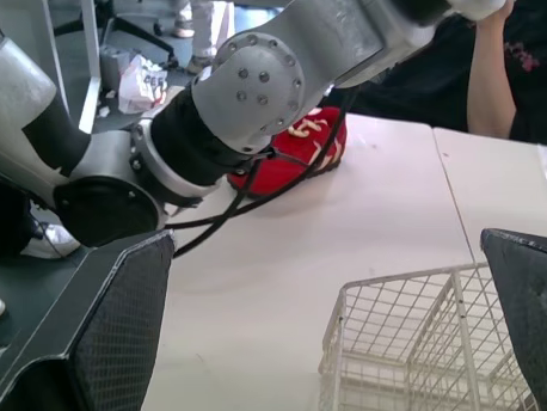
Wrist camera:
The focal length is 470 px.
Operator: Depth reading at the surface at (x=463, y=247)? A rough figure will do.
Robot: around 511 millimeters
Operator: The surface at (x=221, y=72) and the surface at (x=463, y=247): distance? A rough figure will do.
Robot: around 378 millimeters
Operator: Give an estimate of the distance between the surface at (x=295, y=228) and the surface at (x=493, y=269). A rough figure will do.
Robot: around 399 millimeters
